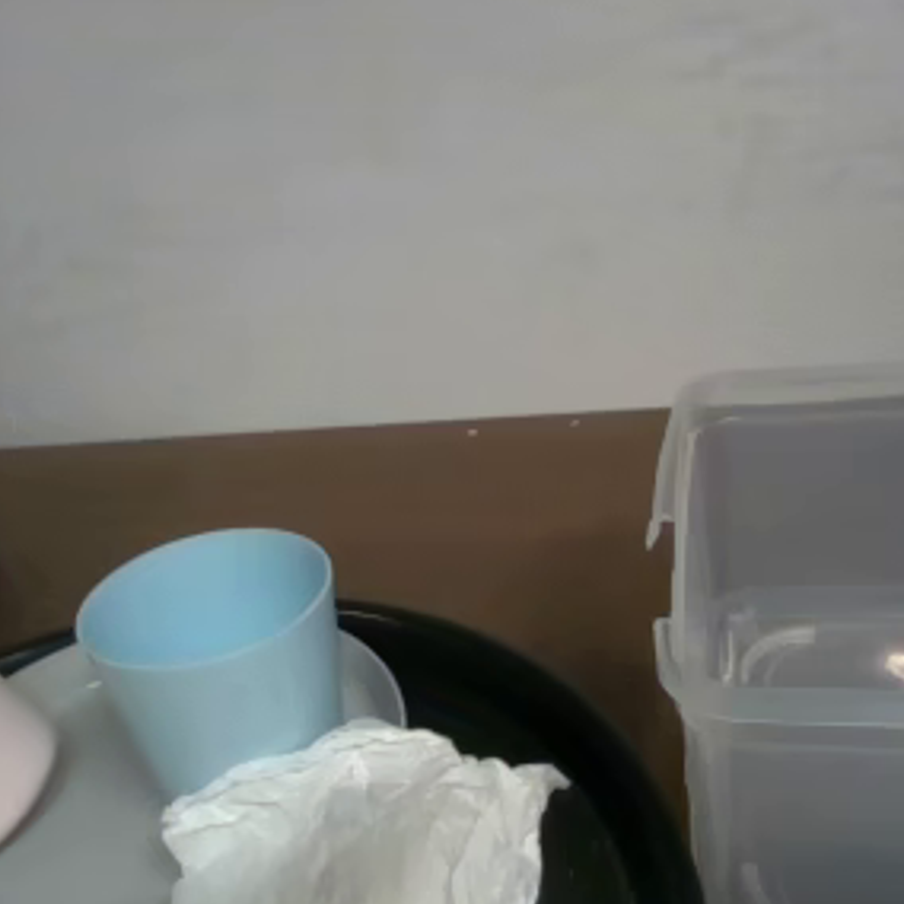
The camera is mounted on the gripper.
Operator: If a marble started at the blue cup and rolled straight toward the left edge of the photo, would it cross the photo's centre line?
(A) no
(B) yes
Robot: A
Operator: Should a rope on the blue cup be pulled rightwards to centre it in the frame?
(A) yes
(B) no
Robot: A
